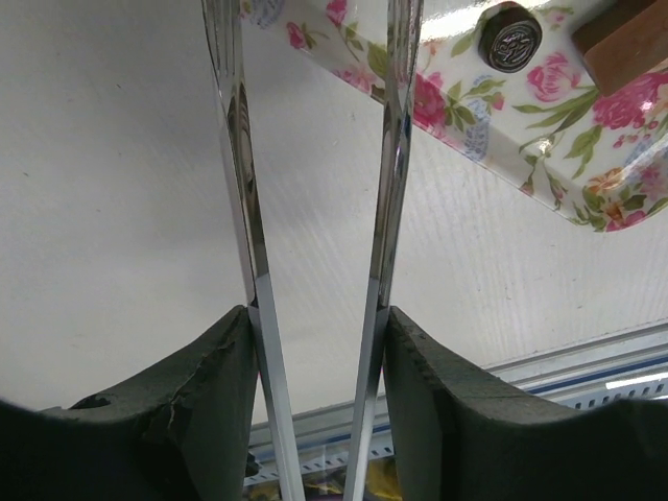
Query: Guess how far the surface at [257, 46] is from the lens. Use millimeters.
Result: That's 144 millimeters.
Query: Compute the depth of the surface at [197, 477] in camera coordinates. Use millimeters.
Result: Maybe 75 millimeters.
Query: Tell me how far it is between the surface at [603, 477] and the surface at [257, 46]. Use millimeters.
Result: I get 145 millimeters.
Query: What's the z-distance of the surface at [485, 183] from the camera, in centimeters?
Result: 19.4 centimeters, roughly.
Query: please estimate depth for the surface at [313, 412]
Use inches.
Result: Close to 13.0 inches.
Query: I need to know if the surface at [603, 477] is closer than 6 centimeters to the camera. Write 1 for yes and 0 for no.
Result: 1
